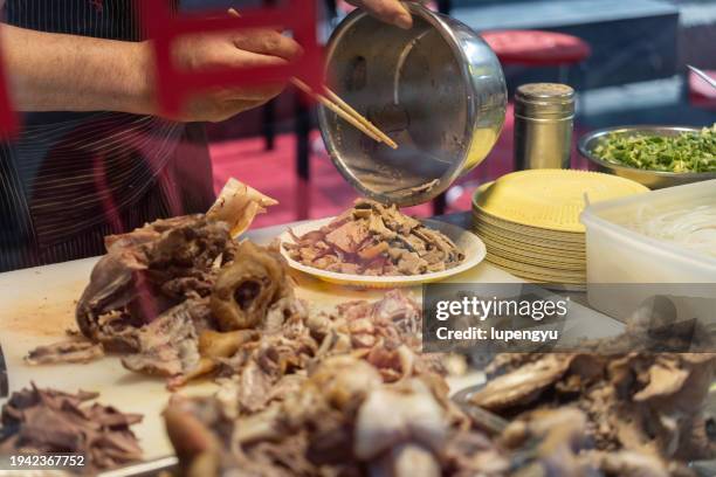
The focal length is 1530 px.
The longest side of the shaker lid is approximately 0.2 feet.
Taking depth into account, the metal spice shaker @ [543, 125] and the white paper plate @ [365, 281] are 1.1 feet apart.
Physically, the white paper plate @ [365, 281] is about 0.7 feet in length.
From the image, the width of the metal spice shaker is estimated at 0.2 feet.
